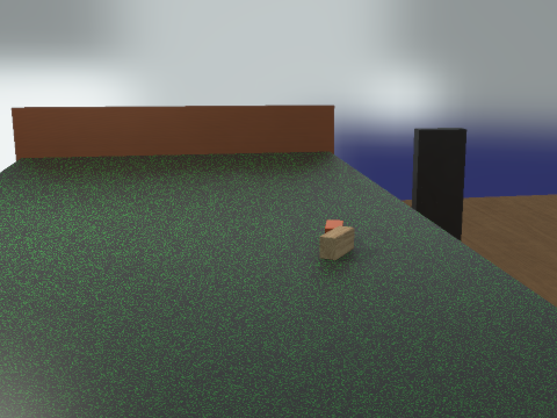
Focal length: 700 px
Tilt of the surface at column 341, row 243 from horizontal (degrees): 89
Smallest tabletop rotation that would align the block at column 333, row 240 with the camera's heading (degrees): 29
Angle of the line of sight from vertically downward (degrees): 77
